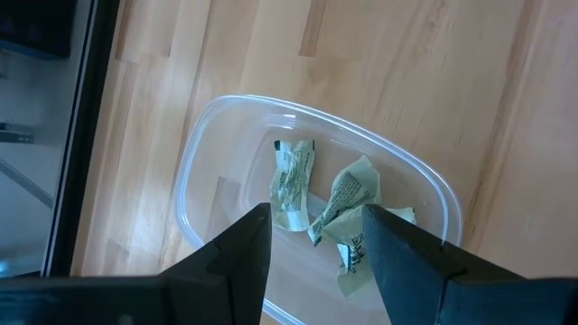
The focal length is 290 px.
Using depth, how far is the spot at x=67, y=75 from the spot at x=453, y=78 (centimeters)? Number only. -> 237.3
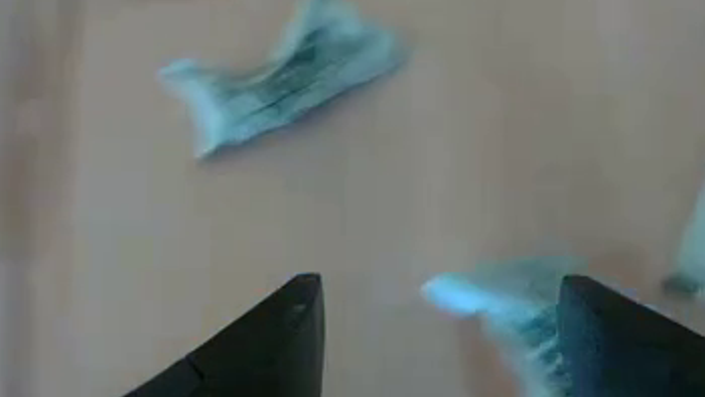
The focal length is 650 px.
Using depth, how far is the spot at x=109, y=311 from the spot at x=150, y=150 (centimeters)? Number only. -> 3.9
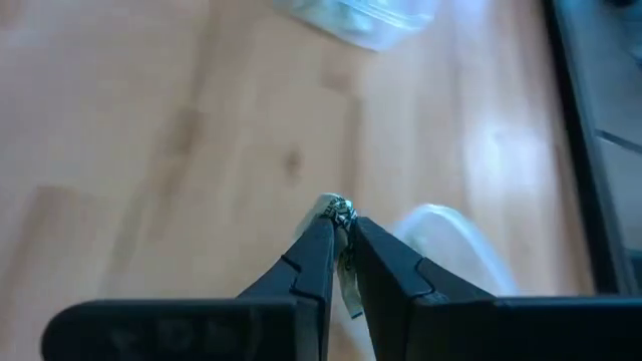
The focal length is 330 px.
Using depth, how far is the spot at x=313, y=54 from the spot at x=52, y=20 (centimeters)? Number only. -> 16.0
